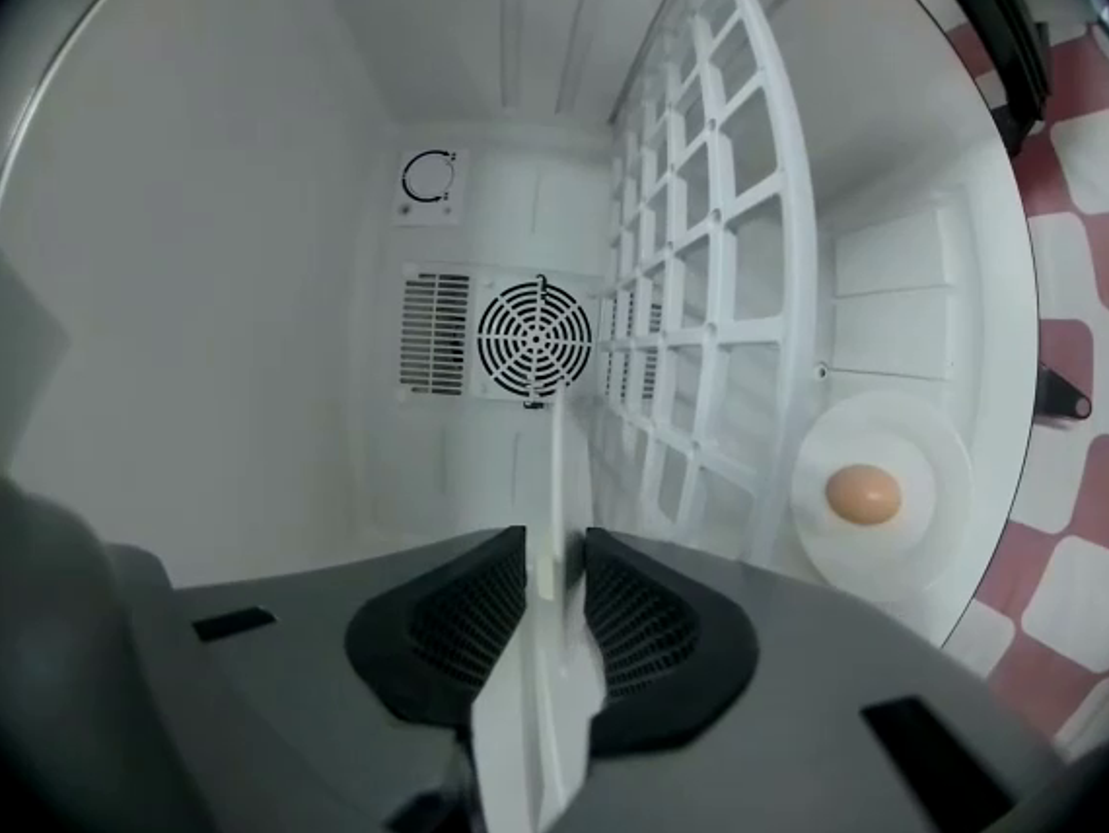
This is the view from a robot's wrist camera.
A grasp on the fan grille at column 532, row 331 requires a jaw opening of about 8cm.
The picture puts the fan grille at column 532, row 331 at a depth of 19cm.
